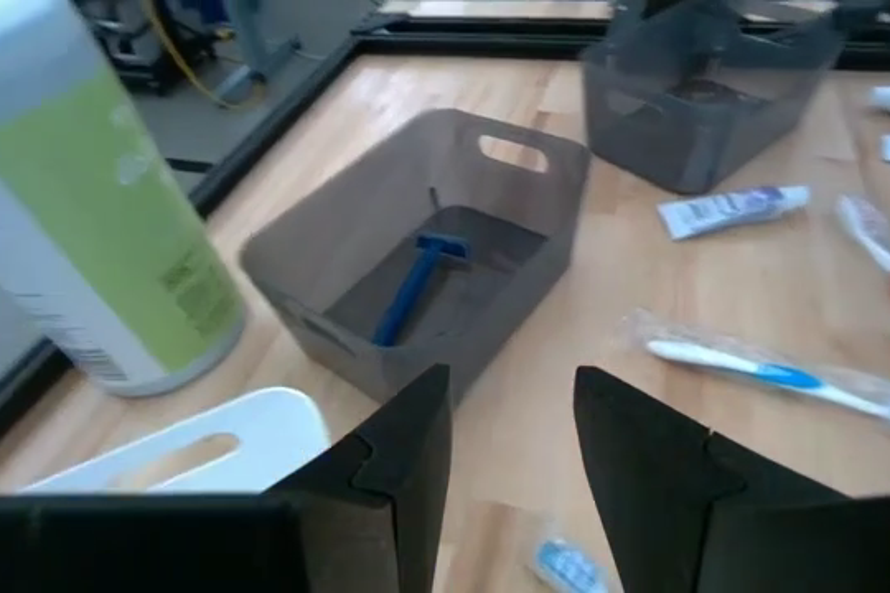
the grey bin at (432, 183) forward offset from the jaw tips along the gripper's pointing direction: 33.1 centimetres
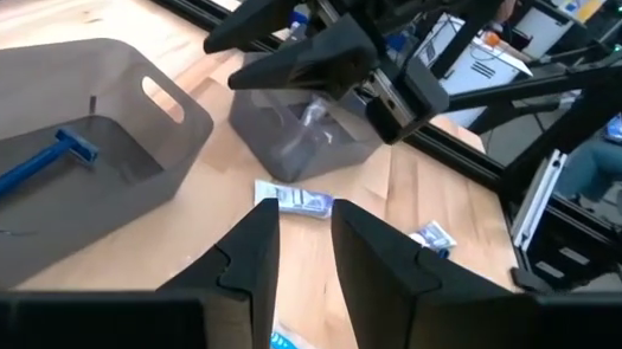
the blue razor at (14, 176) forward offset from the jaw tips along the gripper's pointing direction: 15.7 centimetres
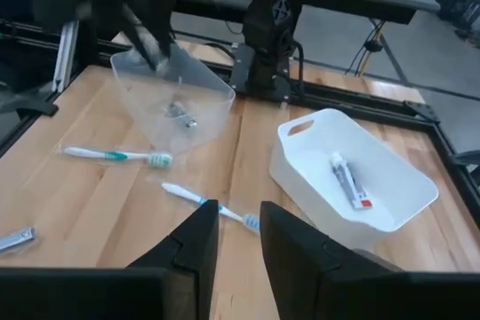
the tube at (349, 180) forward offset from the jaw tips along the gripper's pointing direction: 30.8 centimetres
